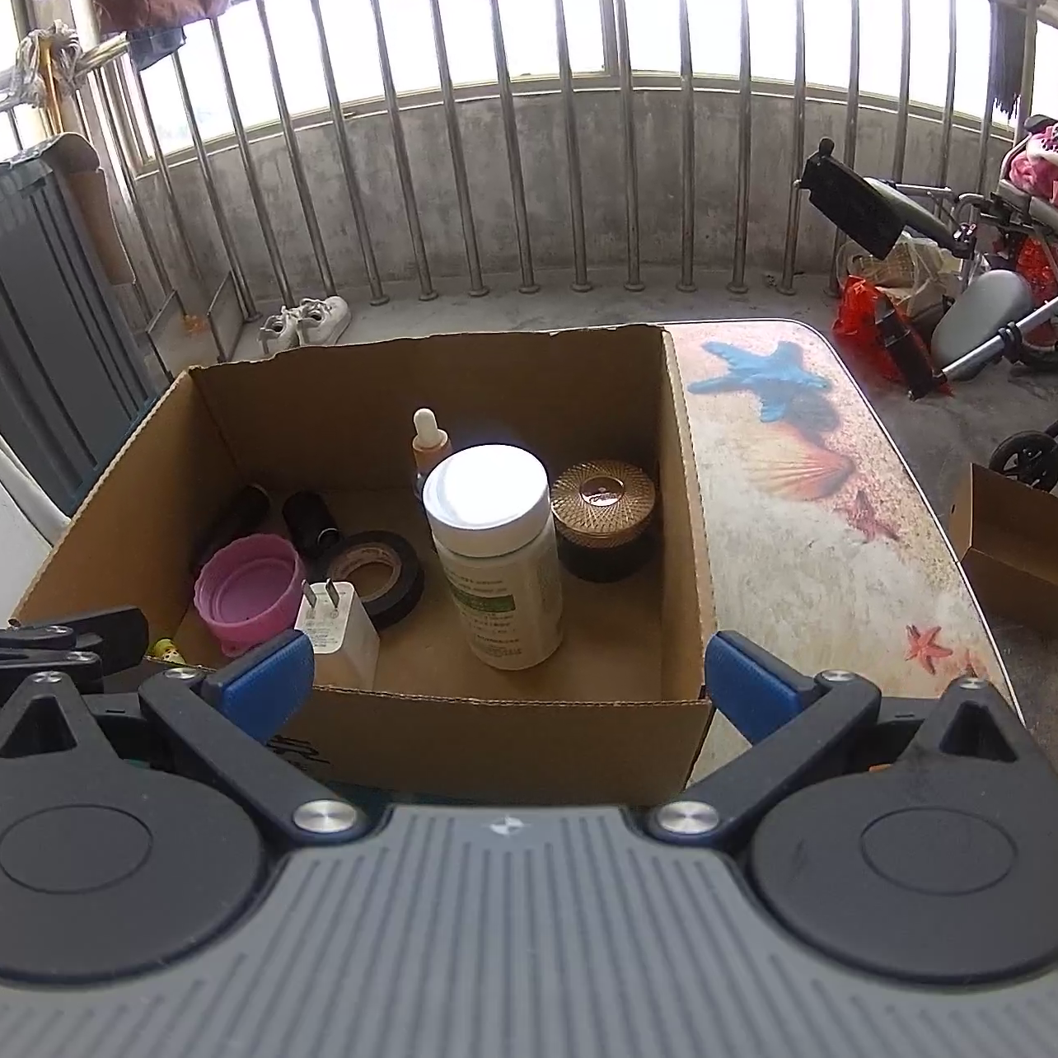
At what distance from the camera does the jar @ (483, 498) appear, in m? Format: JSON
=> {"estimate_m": 0.246}
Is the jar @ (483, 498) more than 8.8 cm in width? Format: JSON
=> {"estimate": false}
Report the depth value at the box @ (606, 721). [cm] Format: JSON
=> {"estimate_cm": 17.4}
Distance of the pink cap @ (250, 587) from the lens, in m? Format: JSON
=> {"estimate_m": 0.356}
